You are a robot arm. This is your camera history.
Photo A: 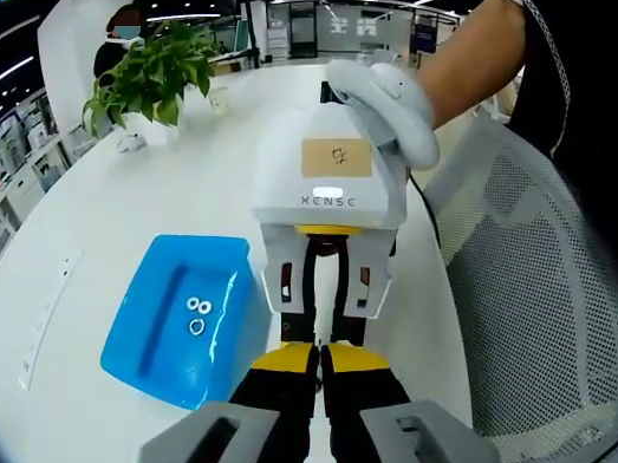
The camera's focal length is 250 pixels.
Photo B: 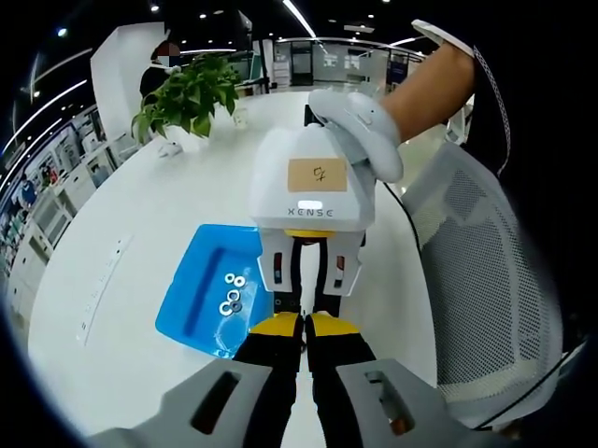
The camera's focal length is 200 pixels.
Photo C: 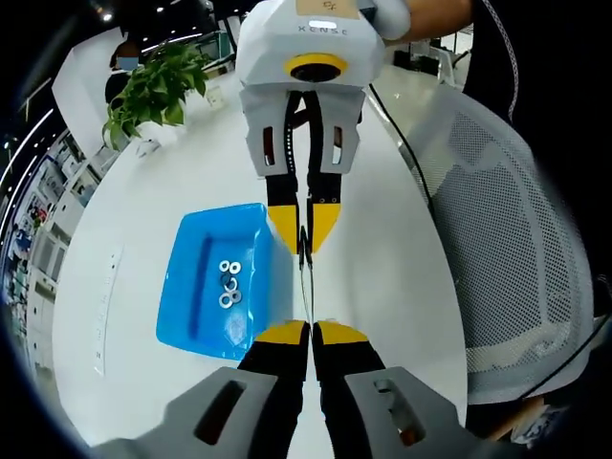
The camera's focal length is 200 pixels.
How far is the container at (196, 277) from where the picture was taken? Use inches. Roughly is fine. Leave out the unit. 9
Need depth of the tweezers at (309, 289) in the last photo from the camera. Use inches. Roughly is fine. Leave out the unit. 9
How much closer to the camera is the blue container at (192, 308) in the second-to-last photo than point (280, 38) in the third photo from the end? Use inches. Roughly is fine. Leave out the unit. 184
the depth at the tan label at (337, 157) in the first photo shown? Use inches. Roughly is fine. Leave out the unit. 3
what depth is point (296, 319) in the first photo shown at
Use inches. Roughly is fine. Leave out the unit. 6
